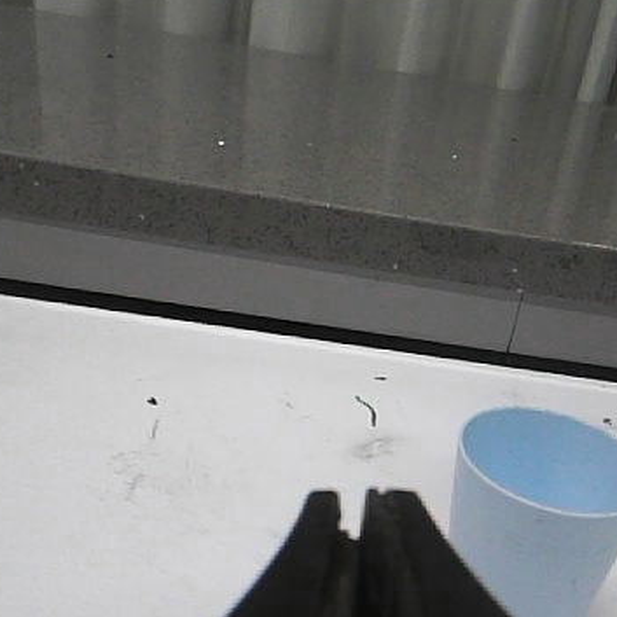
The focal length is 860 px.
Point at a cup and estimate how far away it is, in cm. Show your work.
Location: (547, 521)
Edges: (454, 479), (613, 559)
Size in the image = √((613 − 454)² + (559 − 479)²) = 178 px
True size ≈ 6.6 cm
Depth = focal length × true size ÷ size in the image = 860 × 6.6 ÷ 178 = 31.9 cm
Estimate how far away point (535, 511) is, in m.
0.305
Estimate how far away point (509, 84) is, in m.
1.092
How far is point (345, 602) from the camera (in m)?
0.098
